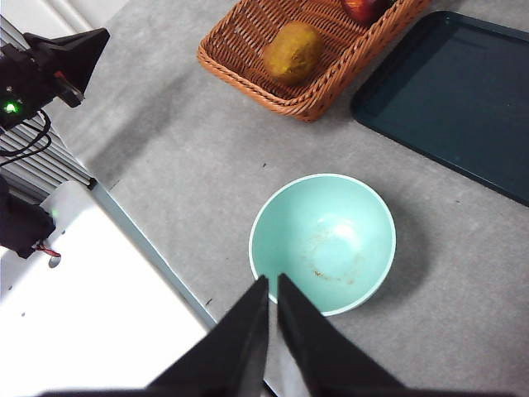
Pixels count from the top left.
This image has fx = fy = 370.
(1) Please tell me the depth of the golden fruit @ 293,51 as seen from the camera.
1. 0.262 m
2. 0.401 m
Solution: 2.
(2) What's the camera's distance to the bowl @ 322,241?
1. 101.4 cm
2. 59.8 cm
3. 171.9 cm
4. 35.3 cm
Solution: 4.
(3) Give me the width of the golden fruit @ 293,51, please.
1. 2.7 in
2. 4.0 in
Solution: 1.
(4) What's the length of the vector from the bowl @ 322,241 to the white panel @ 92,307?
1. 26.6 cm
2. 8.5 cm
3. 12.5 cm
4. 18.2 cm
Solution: 1.
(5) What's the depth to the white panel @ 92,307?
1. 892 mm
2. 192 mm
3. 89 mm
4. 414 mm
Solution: 4.
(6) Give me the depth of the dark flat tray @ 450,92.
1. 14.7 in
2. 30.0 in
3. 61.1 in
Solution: 1.
